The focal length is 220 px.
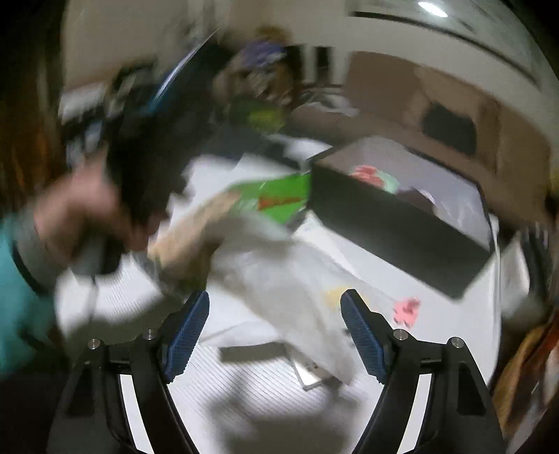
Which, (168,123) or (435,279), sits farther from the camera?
(435,279)

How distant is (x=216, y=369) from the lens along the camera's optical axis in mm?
208

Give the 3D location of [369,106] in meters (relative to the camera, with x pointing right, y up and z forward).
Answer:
(0.697, 0.917, 1.268)

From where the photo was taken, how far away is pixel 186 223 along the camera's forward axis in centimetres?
38.2

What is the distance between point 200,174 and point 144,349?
54.4cm

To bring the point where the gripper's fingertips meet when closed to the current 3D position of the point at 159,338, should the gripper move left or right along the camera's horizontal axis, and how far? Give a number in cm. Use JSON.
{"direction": "left", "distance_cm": 4.8}

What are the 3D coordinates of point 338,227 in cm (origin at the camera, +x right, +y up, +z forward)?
(11.4, 0.8, 36.9)

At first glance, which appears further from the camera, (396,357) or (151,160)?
(151,160)

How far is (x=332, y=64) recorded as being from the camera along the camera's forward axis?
4.600 feet

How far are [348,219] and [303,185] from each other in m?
0.10

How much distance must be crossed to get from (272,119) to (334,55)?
2.967ft

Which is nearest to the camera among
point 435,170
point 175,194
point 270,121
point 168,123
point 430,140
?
point 168,123

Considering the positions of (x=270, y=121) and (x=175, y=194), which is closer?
(x=175, y=194)

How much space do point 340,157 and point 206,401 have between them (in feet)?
1.53

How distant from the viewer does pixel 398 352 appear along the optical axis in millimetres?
64

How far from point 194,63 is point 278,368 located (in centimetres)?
29.4

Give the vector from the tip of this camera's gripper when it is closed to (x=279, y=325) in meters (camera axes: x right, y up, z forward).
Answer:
(0.004, -0.050, 0.057)

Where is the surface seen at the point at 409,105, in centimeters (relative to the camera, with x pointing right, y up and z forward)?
(89.6, 83.3, 102.5)

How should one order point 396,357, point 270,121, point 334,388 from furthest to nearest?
1. point 270,121
2. point 334,388
3. point 396,357

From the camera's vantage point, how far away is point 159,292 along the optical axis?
28.4cm

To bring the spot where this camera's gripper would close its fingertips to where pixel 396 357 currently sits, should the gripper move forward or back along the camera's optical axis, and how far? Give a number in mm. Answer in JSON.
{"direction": "back", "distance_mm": 68}

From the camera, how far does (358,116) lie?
1.11 m

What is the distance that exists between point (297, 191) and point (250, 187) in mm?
116

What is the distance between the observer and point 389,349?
0.07m

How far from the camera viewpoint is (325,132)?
42.34 inches

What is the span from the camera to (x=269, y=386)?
19.5 centimetres

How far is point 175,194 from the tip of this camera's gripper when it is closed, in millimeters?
101
